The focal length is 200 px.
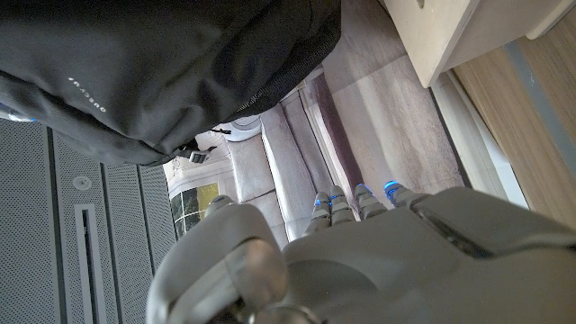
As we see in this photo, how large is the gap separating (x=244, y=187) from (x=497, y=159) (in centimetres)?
57.4

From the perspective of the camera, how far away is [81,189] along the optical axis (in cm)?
106.0

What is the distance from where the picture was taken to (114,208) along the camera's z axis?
116.5 cm

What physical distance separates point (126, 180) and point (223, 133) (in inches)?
41.24

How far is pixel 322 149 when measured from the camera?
476 mm

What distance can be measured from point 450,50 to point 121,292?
152.1cm

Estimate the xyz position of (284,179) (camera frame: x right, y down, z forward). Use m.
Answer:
(-0.011, 0.019, 0.542)

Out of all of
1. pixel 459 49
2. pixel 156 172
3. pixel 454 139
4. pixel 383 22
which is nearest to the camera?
pixel 459 49

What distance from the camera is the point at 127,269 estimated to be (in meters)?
1.115

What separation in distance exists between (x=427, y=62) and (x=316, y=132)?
27.3cm

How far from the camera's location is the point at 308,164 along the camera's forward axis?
1.637 ft

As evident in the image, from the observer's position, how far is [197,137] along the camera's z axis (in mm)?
726

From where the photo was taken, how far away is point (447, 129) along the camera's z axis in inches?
14.20

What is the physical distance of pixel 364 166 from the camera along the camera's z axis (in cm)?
43.5

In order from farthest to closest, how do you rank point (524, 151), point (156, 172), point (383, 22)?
1. point (156, 172)
2. point (383, 22)
3. point (524, 151)

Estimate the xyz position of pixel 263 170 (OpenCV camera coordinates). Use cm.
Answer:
(-7.7, -0.4, 59.3)

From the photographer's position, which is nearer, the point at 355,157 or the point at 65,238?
the point at 355,157

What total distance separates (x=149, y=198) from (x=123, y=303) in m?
0.579

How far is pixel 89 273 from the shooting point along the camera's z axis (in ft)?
3.205

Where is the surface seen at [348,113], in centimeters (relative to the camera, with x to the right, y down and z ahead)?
(13.1, -11.7, 43.7)

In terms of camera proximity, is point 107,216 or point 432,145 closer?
point 432,145

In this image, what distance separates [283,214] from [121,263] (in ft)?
3.657
